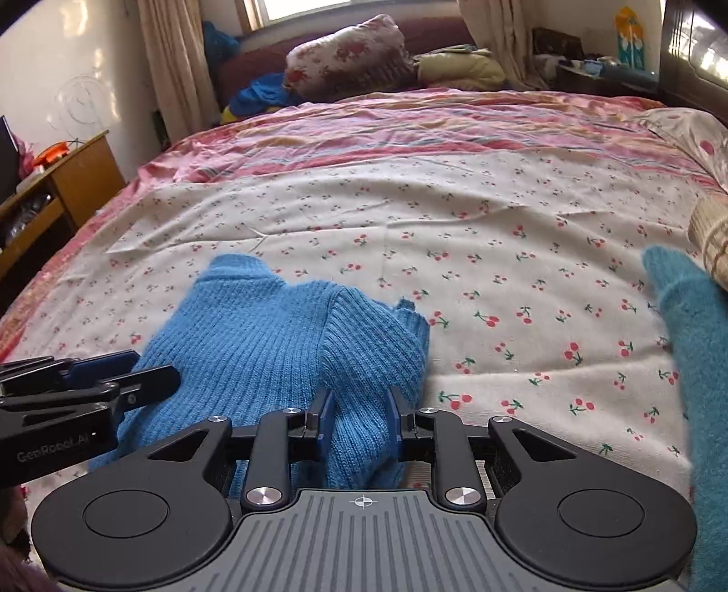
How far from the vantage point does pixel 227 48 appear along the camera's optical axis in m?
1.59

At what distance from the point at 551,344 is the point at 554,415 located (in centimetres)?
6.0

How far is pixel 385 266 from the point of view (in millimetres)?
296

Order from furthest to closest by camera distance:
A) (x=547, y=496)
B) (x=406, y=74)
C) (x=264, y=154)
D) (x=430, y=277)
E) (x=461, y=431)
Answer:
(x=406, y=74) > (x=264, y=154) > (x=430, y=277) > (x=461, y=431) > (x=547, y=496)

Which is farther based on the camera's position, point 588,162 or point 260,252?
point 588,162

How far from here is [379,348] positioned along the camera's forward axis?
159mm

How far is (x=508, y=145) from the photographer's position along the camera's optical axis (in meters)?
0.46

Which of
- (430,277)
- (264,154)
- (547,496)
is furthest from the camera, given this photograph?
(264,154)

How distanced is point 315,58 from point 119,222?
1.27m

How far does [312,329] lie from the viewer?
0.20m

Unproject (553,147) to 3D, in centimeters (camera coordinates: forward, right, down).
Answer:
(44.1, 30.4, -27.0)

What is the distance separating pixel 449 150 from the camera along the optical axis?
0.48m

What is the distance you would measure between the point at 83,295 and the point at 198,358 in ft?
1.17

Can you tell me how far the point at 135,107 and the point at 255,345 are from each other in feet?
8.16

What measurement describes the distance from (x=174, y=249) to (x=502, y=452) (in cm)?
44.8

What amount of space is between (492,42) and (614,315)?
191.4 centimetres

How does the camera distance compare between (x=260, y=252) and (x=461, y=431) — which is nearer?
(x=461, y=431)

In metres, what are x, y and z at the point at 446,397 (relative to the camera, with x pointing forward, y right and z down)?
(0.189, 0.047, 0.048)

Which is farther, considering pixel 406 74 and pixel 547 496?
pixel 406 74

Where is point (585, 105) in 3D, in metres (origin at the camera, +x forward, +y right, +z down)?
(0.668, 0.617, -0.585)

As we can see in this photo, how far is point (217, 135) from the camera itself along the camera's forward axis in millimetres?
926

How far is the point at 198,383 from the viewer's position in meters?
0.17

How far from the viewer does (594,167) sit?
1.300 ft
